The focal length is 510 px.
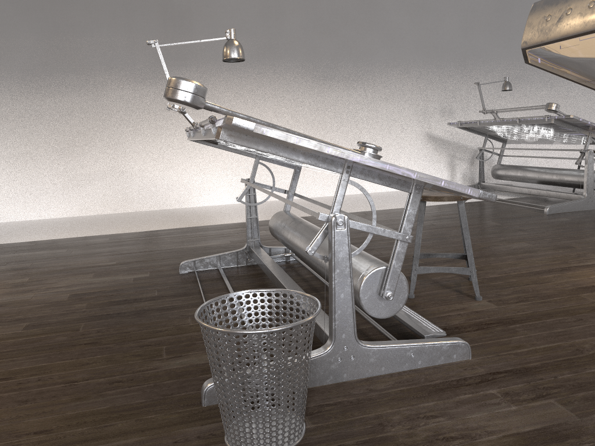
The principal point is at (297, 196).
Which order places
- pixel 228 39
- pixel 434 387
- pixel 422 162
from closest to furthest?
pixel 434 387 → pixel 228 39 → pixel 422 162

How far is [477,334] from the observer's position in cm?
212

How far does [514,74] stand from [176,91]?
23.8ft

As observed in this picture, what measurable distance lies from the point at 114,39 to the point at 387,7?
3580 millimetres

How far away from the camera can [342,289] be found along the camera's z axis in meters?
1.73

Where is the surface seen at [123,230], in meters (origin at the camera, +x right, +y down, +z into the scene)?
(-1.72, 0.34, 5.07)

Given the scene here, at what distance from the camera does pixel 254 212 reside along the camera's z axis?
3.41 meters

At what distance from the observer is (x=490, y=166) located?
25.1 feet

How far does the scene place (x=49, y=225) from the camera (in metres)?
5.64

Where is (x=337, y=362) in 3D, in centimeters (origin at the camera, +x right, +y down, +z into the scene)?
(14, 57, 175)

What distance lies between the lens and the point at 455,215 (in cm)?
502

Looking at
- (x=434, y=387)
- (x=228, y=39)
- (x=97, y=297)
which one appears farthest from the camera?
(x=97, y=297)

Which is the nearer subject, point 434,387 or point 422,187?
point 434,387

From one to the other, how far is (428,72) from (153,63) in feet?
12.2

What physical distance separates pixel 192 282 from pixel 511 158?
6131 millimetres

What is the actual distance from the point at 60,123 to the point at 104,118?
1.65ft

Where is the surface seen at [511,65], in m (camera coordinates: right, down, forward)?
(3.14, -1.93, 7.57)

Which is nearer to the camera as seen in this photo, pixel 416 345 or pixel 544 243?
pixel 416 345

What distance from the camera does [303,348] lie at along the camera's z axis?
4.47 ft

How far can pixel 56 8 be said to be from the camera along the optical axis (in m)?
5.93

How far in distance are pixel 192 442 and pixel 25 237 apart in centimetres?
420

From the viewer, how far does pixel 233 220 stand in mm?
5328

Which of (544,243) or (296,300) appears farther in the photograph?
(544,243)
